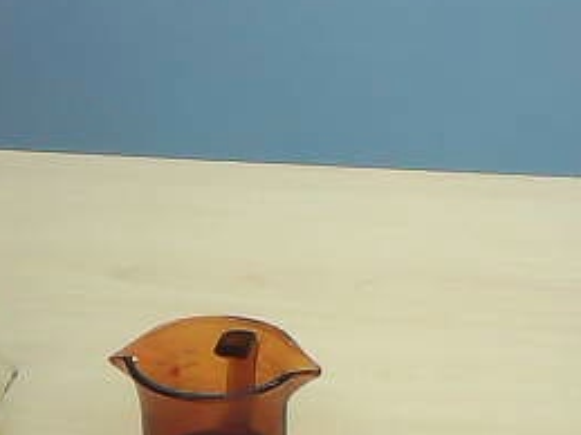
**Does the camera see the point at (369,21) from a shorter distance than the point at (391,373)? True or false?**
false

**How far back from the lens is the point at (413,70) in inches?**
around 70.7 in

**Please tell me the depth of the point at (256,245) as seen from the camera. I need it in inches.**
around 23.6 in

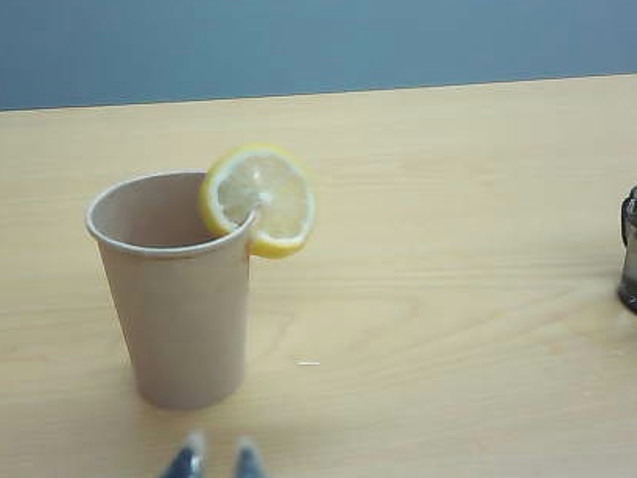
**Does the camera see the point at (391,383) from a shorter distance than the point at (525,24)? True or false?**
true

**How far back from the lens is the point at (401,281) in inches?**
around 16.7 in

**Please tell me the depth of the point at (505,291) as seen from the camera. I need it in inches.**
around 16.3 in

